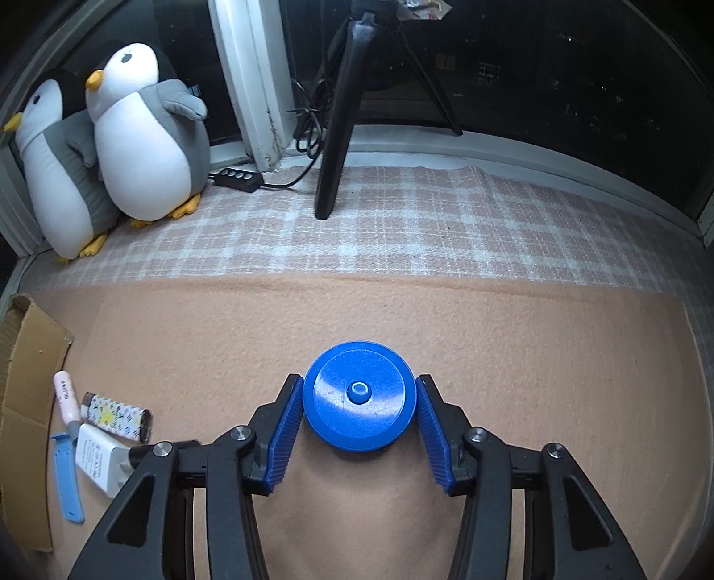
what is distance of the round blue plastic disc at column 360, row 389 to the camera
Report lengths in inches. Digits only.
4.2
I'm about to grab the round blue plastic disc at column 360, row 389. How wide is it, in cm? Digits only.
4.6
